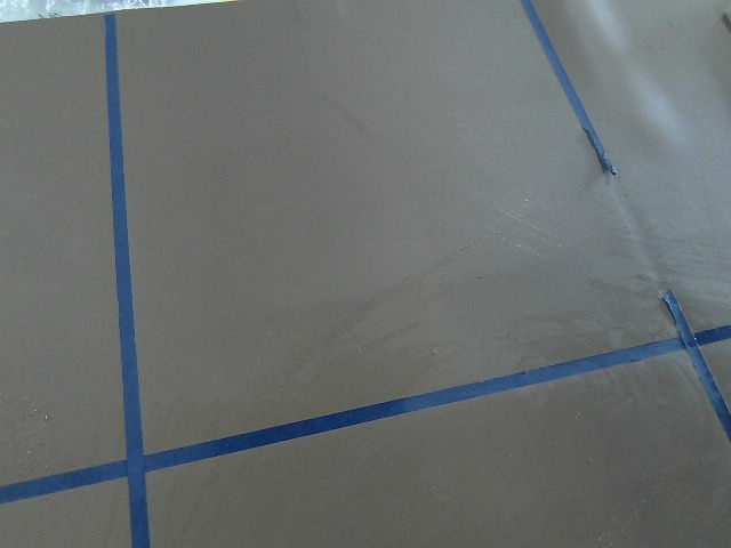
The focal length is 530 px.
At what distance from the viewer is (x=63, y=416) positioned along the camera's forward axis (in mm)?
344

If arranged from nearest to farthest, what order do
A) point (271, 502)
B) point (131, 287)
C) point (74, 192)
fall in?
point (271, 502) < point (131, 287) < point (74, 192)

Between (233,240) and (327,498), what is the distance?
0.646ft

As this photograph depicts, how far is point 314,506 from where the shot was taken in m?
0.335

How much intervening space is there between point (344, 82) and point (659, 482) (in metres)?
0.399

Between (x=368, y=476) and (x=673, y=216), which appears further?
(x=673, y=216)

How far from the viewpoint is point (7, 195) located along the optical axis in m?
0.403

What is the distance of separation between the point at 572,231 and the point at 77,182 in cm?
39.5

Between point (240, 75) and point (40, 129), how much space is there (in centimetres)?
16.8

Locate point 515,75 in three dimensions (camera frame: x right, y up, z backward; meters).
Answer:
(0.140, 0.188, -0.495)

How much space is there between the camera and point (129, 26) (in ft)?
1.573

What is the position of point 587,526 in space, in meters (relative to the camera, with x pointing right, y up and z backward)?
(0.144, -0.162, -0.344)

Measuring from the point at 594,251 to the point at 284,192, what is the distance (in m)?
0.253

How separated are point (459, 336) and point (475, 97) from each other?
0.228m

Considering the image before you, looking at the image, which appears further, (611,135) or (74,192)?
(611,135)

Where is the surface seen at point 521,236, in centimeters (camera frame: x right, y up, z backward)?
(12.5, 3.2, -42.7)

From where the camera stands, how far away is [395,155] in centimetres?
44.8

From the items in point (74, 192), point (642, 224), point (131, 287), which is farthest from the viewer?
point (642, 224)

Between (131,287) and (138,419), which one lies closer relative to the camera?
(138,419)

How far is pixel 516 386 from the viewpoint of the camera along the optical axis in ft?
1.238

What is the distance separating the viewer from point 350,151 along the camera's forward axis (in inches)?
17.56

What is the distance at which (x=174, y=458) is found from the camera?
0.340 meters

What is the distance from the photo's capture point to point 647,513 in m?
0.350
